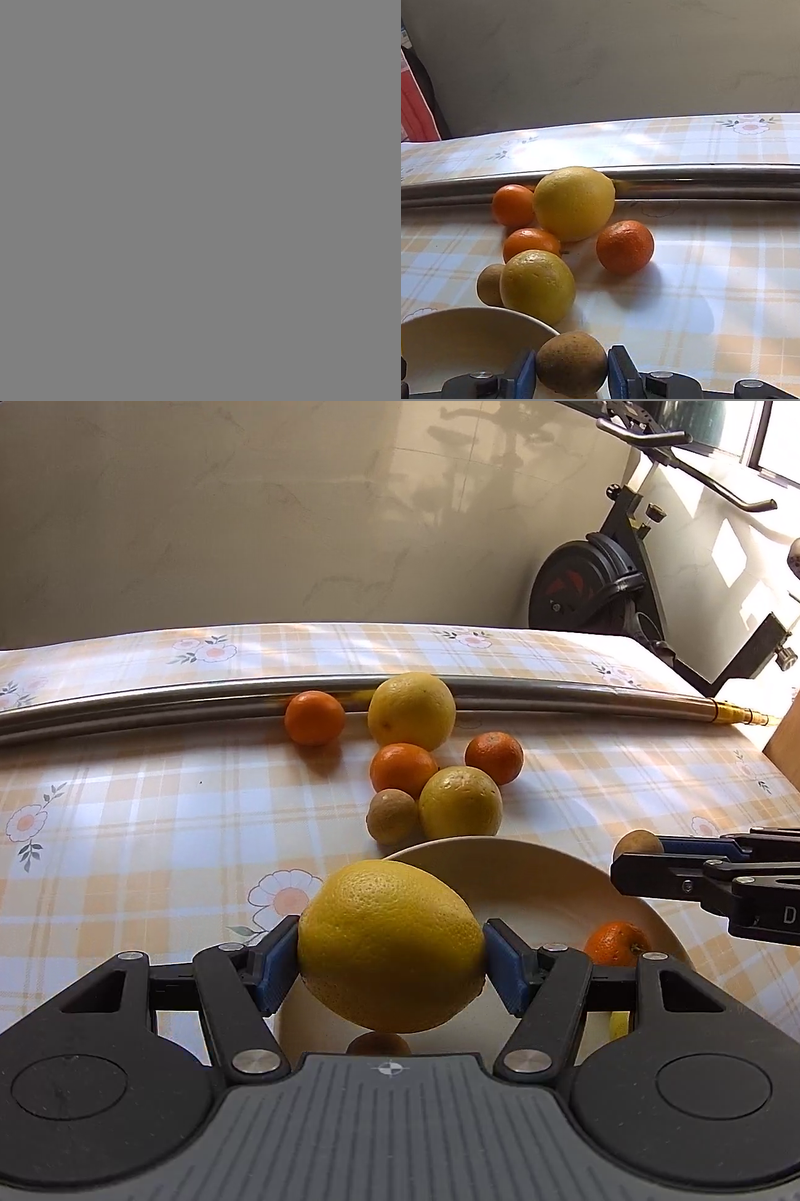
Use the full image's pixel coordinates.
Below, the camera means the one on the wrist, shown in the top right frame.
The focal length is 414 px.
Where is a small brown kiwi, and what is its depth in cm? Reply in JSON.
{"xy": [572, 363], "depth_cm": 12.8}
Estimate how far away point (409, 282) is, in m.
0.34
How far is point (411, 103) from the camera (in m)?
1.01
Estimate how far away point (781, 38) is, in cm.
107.8
